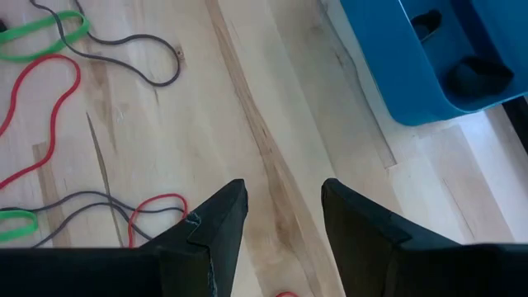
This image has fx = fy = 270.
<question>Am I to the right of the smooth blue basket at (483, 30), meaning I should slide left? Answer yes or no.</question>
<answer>no</answer>
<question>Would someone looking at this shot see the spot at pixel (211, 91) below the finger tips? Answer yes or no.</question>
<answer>No.</answer>
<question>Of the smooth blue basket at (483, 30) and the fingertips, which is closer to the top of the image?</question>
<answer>The smooth blue basket at (483, 30) is nearer the top of the image than the fingertips.</answer>
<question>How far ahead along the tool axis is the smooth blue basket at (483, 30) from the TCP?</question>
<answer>Estimated 17.7 cm.</answer>
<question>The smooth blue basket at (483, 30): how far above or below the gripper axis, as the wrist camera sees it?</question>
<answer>Move 7.0 cm up.</answer>
